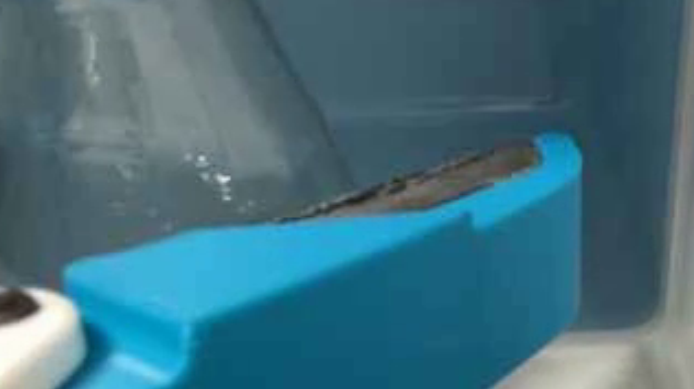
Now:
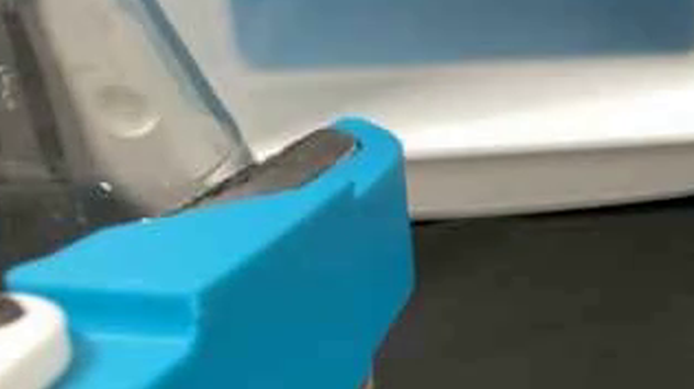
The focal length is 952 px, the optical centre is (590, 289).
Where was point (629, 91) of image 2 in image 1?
out of view
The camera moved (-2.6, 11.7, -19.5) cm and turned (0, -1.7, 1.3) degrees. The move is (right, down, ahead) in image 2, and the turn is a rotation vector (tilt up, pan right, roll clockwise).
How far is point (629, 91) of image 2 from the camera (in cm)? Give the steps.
In image 1: out of view, so can't triangulate
Depth by eye ≈ 41.0 cm
